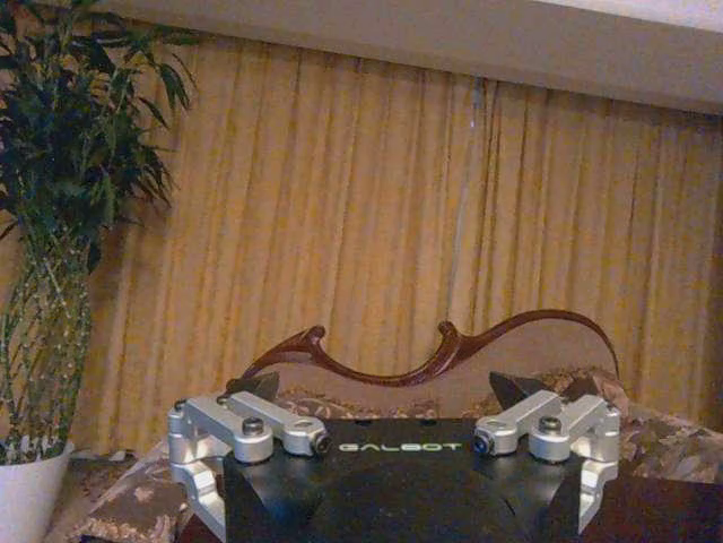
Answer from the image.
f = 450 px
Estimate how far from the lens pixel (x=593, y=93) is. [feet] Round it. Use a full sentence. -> In camera coordinates, pixel (x=593, y=93) has a depth of 8 ft.
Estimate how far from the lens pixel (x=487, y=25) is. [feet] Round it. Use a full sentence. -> In camera coordinates, pixel (x=487, y=25) has a depth of 6 ft.
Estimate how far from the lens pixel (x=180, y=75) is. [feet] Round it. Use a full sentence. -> In camera coordinates, pixel (x=180, y=75) has a depth of 8 ft.
